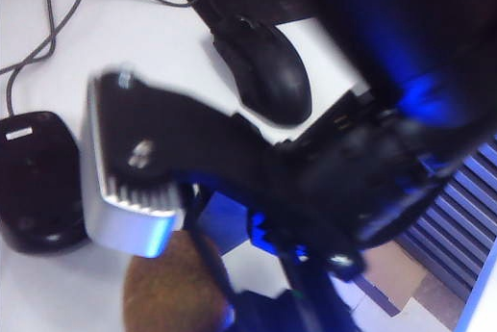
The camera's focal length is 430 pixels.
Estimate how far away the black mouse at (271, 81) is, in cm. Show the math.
Actual size ≈ 10.9 cm
Edges: (240, 16), (293, 125)
Size in the image = sqrt((293 - 240)^2 + (125 - 16)^2) = 121 px
Distance from the camera = focal length * actual size / size in the image = 430 * 10.9 / 121 = 38.7 cm
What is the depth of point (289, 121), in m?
0.375
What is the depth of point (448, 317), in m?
1.279
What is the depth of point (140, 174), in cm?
12.5
